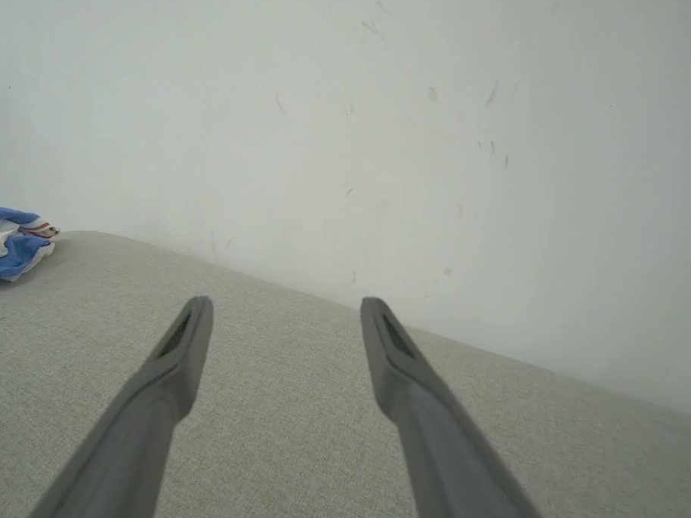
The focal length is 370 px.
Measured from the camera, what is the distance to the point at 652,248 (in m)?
0.45

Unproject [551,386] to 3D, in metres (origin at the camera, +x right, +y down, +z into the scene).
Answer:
(0.214, 0.134, 0.422)

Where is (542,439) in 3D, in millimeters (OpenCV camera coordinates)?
(161, 149, 330)

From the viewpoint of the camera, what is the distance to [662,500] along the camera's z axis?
0.978 ft

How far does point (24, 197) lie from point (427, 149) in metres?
0.94

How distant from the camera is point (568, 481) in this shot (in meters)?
0.29

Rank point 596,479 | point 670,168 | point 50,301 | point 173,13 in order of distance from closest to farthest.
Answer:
point 596,479
point 50,301
point 670,168
point 173,13

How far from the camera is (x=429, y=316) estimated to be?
1.871 feet

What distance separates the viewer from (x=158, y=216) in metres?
0.68

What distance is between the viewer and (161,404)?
0.07m

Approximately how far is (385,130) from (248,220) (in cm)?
26.5

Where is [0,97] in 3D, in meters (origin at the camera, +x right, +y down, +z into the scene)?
(-0.765, -0.364, 0.708)

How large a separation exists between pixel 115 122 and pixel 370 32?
1.589 ft

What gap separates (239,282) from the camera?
1.635 ft

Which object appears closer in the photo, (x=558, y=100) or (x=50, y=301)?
(x=50, y=301)

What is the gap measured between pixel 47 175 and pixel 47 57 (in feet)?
0.83

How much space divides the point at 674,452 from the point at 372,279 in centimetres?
36.1

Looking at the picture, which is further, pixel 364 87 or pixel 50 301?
pixel 364 87

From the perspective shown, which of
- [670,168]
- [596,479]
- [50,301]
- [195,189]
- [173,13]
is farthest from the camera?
[195,189]

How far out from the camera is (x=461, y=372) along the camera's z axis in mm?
401

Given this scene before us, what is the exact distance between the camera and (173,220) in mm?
668

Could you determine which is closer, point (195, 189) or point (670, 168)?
point (670, 168)

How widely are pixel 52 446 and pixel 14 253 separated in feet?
0.97
